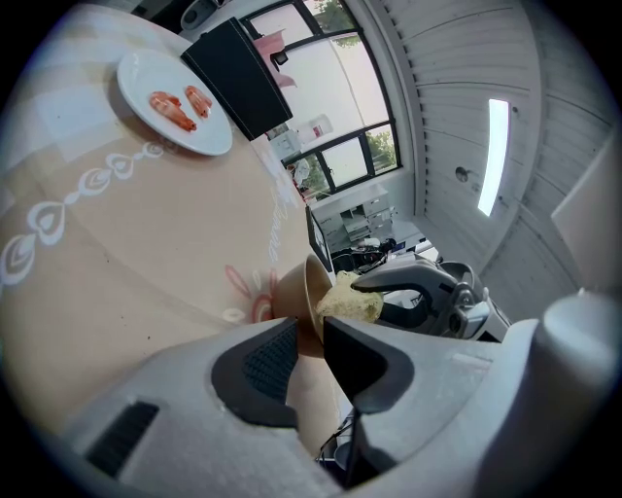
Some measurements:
Distance of the spot at (232,262) from the lens?
A. 8 inches
B. 5 inches
Answer:
B
Which one is closer to the lens, the spot at (317,371) or the spot at (374,147), in this image?
A. the spot at (317,371)
B. the spot at (374,147)
Answer:
A
How far into the scene is the spot at (247,176), counting from the camera?
A. 14 inches
B. 8 inches
Answer:
B
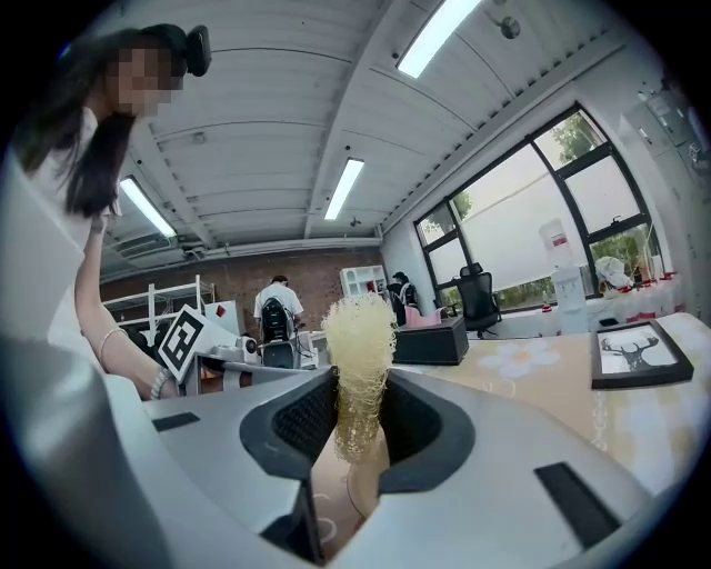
Distance of the spot at (267,197) from the lens?
A. 87 inches
B. 58 inches
C. 38 inches
Answer:
A
Which one is closer to the lens, the spot at (421,221) or the spot at (367,191), in this image?
A. the spot at (421,221)
B. the spot at (367,191)
Answer:
B
How far into the scene is the spot at (362,272), counting from the camera?
A. 146 inches
B. 360 inches
C. 229 inches
D. 93 inches
Answer:
A
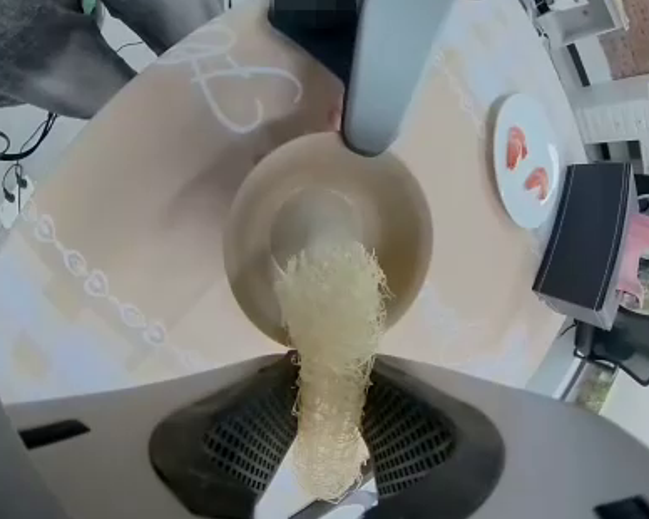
Distance of the spot at (156,339) from the lens?
A. 6 inches
B. 22 inches
C. 12 inches
D. 3 inches
Answer:
A
Which one is closer to the lens, the spot at (447,96) or the spot at (181,159), in this image?
A. the spot at (181,159)
B. the spot at (447,96)
Answer:
A
How far into the scene is the spot at (256,394), counting from the camera?
A. 2 inches
B. 1 inch
C. 6 inches
D. 3 inches
Answer:
D
